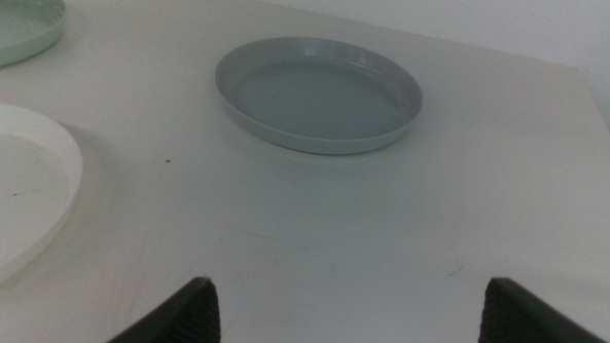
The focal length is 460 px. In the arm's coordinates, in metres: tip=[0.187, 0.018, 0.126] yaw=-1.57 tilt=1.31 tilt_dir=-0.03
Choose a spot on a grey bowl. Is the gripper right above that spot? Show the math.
Grey bowl: pixel (319, 96)
Going straight down, the gripper lands: below the image
Error right in the image: about -0.007 m
Error up in the image: about 0.326 m
Image right, in the arm's axes = (cos(yaw), sin(yaw)) = (cos(-1.57), sin(-1.57)) = (0.001, -1.000)
Image up, in the arm's axes = (-sin(yaw), cos(yaw)) = (1.000, 0.001)
Move = error right * image right + error up * image up = -0.007 * (0.001, -1.000) + 0.326 * (1.000, 0.001) = (0.326, 0.007) m
Target = tip + move = (0.187, 0.018) + (0.326, 0.007) = (0.513, 0.025) m
Distance to move = sqrt(0.326^2 + 0.007^2) = 0.326 m
Lined up (within 0.02 m)? 0.326 >= 0.02, so no
